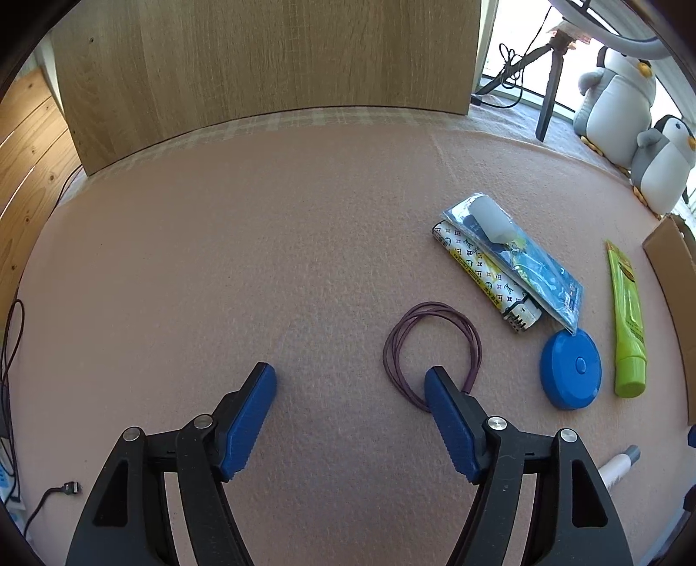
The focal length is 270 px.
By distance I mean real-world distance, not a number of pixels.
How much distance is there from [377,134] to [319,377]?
0.707 feet

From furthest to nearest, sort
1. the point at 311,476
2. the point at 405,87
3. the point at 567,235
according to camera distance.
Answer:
1. the point at 405,87
2. the point at 567,235
3. the point at 311,476

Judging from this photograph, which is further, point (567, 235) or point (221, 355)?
point (567, 235)

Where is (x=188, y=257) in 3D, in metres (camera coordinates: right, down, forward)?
(-0.106, -0.026, 0.152)

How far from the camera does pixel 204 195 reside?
17.9 cm

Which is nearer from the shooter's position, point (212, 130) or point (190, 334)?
point (190, 334)

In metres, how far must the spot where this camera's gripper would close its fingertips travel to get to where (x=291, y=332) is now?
0.034

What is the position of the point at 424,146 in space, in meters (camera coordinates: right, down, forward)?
(0.068, -0.136, 0.208)

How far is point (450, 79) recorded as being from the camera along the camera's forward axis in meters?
0.216

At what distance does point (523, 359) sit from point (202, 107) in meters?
0.379

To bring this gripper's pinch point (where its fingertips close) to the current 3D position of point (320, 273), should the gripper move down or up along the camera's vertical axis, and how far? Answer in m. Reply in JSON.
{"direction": "up", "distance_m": 0.048}

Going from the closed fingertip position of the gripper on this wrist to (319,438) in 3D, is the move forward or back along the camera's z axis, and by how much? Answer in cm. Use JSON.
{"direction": "back", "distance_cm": 2.2}

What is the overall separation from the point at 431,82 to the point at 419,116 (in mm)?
51

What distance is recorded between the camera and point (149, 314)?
13.4 centimetres

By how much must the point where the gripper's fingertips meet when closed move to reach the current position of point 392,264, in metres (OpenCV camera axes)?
(0.025, -0.053, 0.019)

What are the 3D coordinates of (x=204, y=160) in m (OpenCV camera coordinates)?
(-0.138, -0.130, 0.204)

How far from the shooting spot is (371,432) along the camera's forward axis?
0.110 metres

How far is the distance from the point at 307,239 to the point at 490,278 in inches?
4.30

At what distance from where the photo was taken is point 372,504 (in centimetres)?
9.4

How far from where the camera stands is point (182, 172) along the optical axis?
0.198 m

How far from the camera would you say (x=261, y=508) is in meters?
0.091

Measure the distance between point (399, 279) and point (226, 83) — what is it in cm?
28.3

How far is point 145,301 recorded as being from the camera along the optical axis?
0.138m

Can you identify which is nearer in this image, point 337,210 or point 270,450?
point 270,450

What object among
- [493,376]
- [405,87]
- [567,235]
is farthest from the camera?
[405,87]

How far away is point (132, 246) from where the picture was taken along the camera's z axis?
0.159m

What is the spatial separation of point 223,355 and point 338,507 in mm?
94
